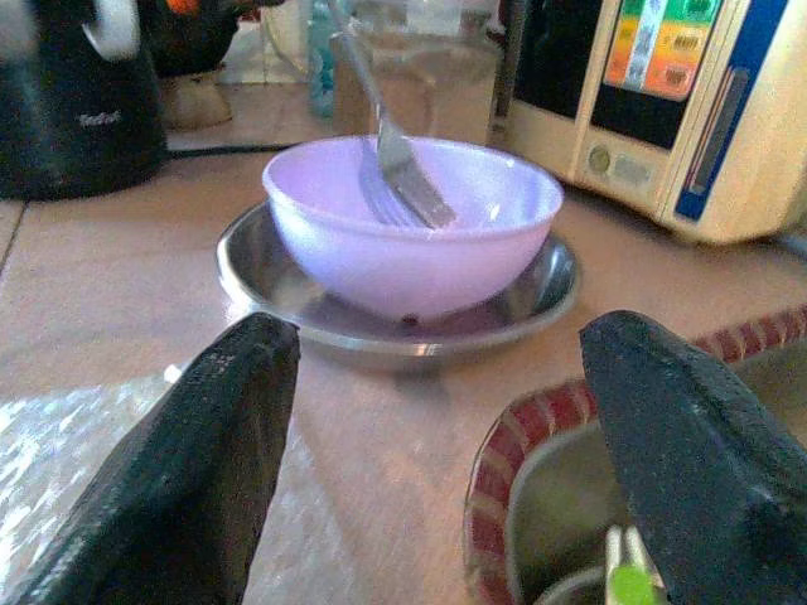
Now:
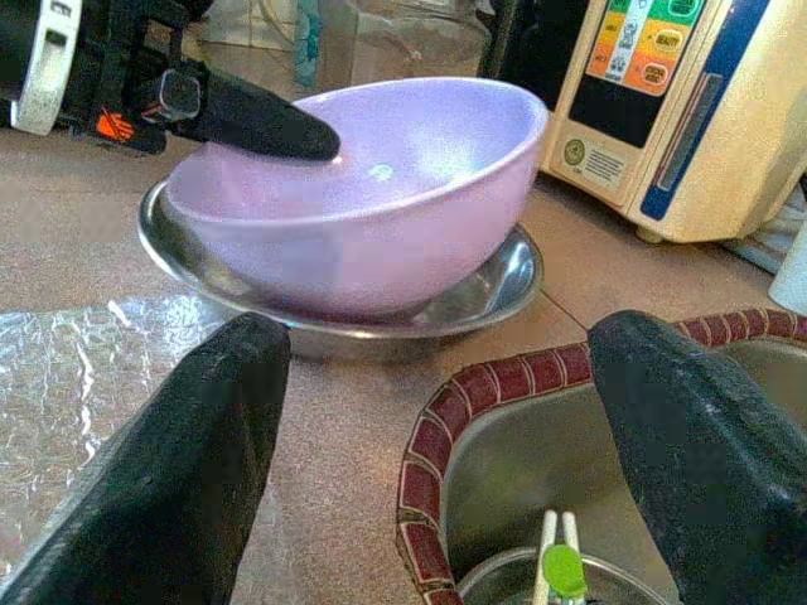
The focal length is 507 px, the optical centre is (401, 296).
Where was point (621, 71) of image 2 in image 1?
[640, 77]
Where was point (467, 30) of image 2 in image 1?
[479, 52]
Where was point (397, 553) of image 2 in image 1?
[475, 602]
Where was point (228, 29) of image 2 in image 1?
[243, 70]
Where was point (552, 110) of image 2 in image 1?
[572, 120]
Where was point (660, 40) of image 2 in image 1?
[678, 43]
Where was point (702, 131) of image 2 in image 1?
[732, 132]
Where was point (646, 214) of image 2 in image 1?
[680, 218]
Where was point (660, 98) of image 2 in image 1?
[683, 102]
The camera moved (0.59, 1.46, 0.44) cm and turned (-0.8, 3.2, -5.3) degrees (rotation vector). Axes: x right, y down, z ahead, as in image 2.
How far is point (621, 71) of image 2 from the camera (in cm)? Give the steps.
In image 1: (640, 77)
Lens distortion: small
Without the rotation = (640, 77) rotated by (0.8, -3.2, 5.3) degrees = (626, 96)
Parallax in y = 96 - 71 = 25 px
Pixels from centre = 96 - 296 = -200 px
Depth = (focal length · move down - pixels from centre · move ahead) / parallax = (507 · 1.46 - (-200) · 0.44) / 25 = (740.22 - (-88)) / 25 = 828.22 / 25 = 33.1 cm
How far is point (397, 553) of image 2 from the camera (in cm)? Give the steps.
In image 1: (475, 602)
Lens distortion: small
Without the rotation = (475, 602) rotated by (0.8, -3.2, 5.3) degrees = (418, 595)
Parallax in y = 595 - 553 = 42 px
Pixels from centre = 595 - 296 = 299 px
Depth = (focal length · move down - pixels from centre · move ahead) / parallax = (507 · 1.46 - 299 · 0.44) / 42 = (740.22 - 131.56) / 42 = 608.66 / 42 = 14.5 cm
